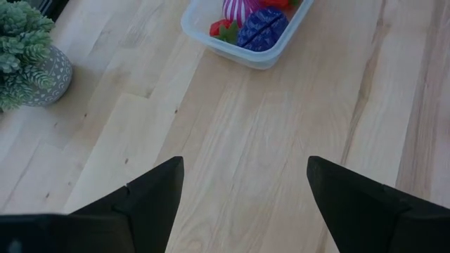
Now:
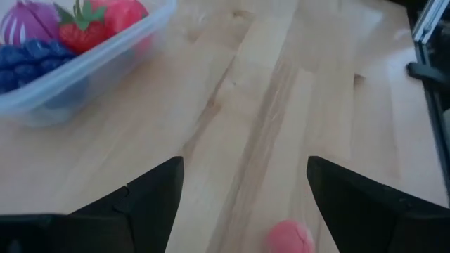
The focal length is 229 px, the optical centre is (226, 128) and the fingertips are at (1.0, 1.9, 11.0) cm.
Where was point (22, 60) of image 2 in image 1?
[262, 25]
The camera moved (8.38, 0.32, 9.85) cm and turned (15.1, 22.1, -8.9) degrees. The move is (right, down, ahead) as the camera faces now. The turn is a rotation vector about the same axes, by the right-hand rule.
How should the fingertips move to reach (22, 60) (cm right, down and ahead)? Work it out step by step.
Same point in image 1: (262, 25)
Lens distortion: small
Corrected for the turn = (262, 25) rotated by (-15.1, -22.1, 8.9) degrees = (183, 91)
Parallax in x = 183 - 22 = 161 px
Pixels from centre = 183 - 226 = -43 px
Depth = (focal length * move right - pixels from centre * move ahead) / parallax = (229 * 8.38 - (-43) * 9.85) / 161 = (1919.02 - (-423.55)) / 161 = 2342.57 / 161 = 14.6 cm
Right of the camera ~ -13.3 cm
Down from the camera ~ -4.4 cm
From the fingertips = (right, down, depth) - fingertips = (-13.3, -4.4, 14.6) - (1.0, 1.9, 11.0) = (-14.3, -6.3, 3.6) cm
If I closed now, would that point be between the fingertips? no
